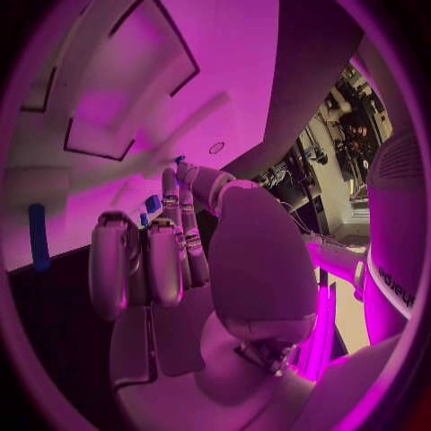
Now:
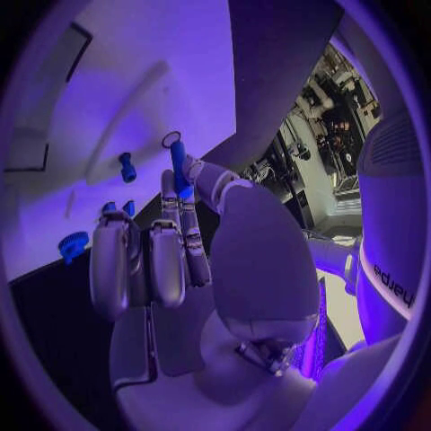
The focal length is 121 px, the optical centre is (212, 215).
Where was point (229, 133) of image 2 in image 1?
[257, 142]
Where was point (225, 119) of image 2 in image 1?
[256, 132]
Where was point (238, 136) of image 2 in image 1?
[263, 144]
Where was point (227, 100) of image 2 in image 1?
[261, 117]
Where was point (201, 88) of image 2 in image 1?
[244, 109]
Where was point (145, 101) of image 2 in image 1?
[205, 118]
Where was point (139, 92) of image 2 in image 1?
[203, 111]
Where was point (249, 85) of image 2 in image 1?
[278, 105]
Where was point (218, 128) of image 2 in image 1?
[250, 138]
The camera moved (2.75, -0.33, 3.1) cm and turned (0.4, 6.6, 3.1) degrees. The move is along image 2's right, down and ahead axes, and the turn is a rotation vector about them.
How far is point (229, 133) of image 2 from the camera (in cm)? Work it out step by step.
Match in image 1: (257, 142)
Lens distortion: too large to triangulate
Estimated depth ≈ 19.4 cm
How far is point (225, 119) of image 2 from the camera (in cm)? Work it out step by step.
Match in image 1: (256, 132)
Lens distortion: too large to triangulate
Estimated depth ≈ 15.3 cm
